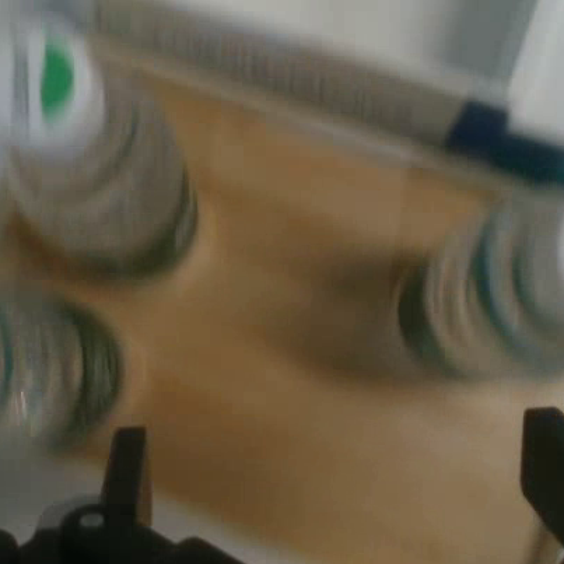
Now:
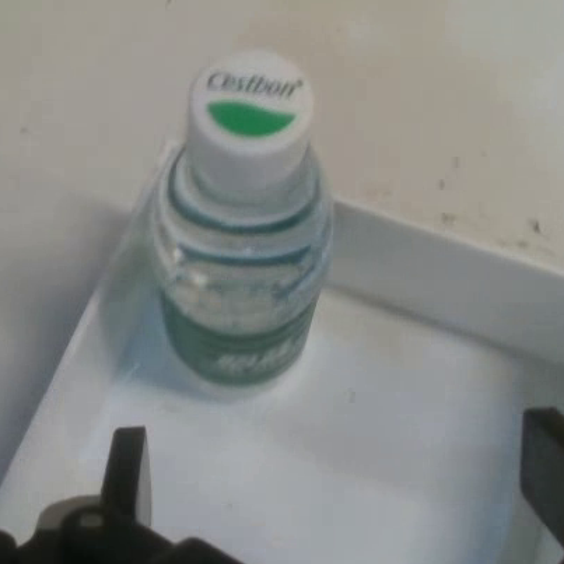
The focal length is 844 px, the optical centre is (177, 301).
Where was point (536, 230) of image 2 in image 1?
out of view
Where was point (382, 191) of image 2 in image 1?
out of view
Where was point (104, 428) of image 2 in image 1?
out of view
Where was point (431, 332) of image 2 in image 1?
out of view
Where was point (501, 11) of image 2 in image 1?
out of view
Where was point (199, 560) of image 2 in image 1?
on the gripper
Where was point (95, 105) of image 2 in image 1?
out of view
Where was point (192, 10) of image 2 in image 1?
out of view
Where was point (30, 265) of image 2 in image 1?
out of view
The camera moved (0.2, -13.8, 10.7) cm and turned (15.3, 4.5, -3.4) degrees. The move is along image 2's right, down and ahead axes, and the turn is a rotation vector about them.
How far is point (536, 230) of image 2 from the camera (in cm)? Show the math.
Same point in image 1: out of view, so can't triangulate
Estimated depth ≈ 40.1 cm
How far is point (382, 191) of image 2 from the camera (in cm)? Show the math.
Same point in image 1: out of view, so can't triangulate
Estimated depth ≈ 41.2 cm
